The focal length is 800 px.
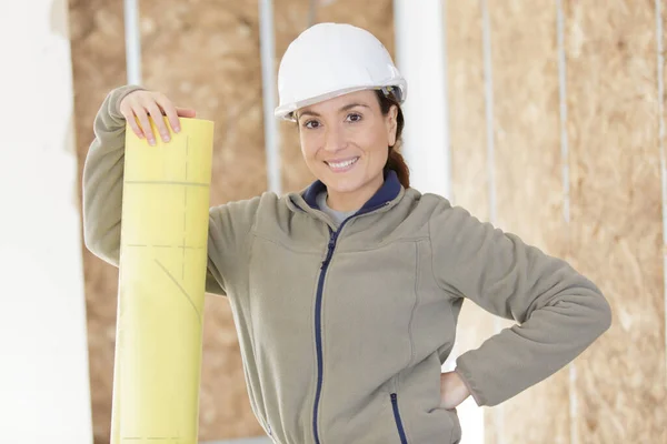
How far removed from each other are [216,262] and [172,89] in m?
2.20

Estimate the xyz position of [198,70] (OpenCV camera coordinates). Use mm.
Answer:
(-675, -758, 3973)

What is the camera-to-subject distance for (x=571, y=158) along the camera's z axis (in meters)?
2.96

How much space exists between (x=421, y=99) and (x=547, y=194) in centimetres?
125

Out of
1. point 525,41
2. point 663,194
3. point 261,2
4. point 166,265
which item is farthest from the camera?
point 261,2

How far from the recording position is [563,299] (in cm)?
175

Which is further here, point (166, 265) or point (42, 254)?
point (42, 254)

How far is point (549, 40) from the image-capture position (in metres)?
3.06

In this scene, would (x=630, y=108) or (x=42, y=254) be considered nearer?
(x=630, y=108)

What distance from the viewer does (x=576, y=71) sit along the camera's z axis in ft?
9.57

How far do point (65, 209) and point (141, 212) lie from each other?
2132 millimetres

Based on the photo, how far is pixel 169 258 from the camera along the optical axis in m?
1.69

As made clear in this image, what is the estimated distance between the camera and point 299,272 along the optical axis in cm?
179

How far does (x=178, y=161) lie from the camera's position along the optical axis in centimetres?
169

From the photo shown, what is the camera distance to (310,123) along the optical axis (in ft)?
6.06

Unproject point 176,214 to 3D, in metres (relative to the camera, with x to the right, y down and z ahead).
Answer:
(-0.33, -0.02, 1.69)

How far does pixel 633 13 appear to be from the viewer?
268cm

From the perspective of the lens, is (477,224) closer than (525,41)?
Yes

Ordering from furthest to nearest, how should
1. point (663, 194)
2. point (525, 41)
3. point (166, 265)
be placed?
1. point (525, 41)
2. point (663, 194)
3. point (166, 265)

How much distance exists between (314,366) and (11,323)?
231cm

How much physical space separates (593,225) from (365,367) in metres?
1.50

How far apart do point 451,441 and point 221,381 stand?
246 centimetres

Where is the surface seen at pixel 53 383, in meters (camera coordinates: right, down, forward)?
(-1.27, 0.74, 3.62)
